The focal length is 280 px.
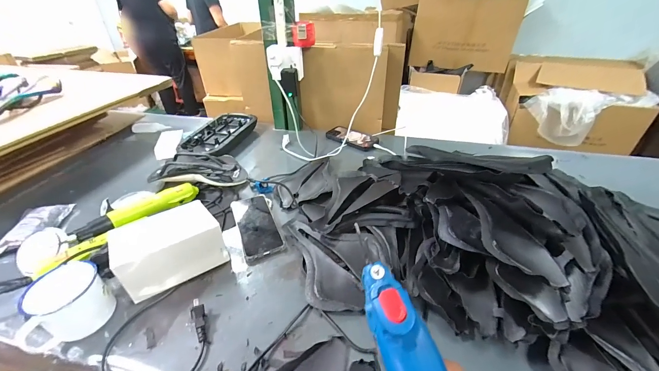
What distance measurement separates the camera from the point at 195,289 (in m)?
0.482

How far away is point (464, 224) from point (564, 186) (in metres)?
0.233

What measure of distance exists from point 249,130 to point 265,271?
22.42 inches

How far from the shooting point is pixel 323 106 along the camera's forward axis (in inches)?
37.72

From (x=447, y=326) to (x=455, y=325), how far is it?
0.045 feet

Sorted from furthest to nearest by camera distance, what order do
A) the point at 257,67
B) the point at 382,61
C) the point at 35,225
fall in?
the point at 257,67
the point at 382,61
the point at 35,225

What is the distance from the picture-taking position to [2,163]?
0.704m

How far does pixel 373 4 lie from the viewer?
8.076ft

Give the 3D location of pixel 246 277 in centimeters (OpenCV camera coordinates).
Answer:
(-14.9, 16.4, 50.6)

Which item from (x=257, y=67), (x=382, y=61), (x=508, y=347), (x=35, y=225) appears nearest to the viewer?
(x=508, y=347)

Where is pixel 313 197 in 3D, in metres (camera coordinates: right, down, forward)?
(-0.037, 0.027, 0.648)

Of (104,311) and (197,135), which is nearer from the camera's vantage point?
(104,311)

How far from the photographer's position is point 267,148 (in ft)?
2.881

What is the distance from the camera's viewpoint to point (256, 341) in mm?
412

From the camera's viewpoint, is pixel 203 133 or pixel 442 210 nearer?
pixel 442 210

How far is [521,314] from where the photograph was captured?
0.383m

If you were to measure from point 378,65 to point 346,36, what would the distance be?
1.853 metres

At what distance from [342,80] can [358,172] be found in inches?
13.36

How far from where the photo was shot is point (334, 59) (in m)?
0.860

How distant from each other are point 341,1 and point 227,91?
4.063 feet

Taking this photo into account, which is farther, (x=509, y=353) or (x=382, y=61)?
(x=382, y=61)

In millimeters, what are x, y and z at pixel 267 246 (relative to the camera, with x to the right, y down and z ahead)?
(-120, 118, 551)

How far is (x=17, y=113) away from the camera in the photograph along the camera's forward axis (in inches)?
29.65
